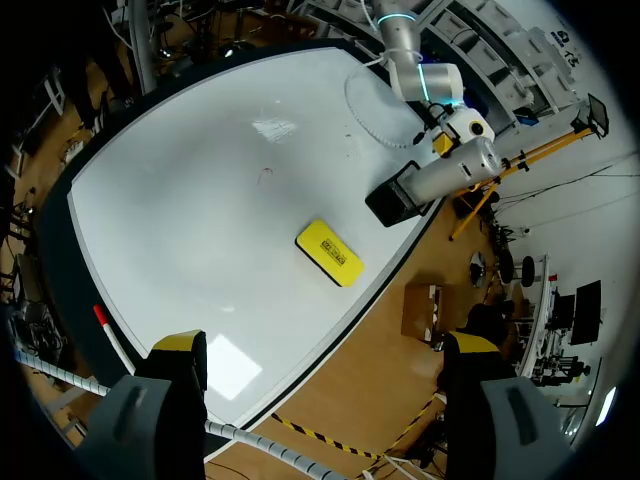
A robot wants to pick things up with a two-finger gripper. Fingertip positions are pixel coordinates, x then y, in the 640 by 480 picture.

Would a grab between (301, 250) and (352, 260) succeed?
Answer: No

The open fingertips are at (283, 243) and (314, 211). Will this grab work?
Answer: No

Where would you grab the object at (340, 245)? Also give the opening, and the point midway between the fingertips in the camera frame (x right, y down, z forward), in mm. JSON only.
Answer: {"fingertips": [[308, 274], [345, 238]], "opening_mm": 88, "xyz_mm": [5, 18, 335]}

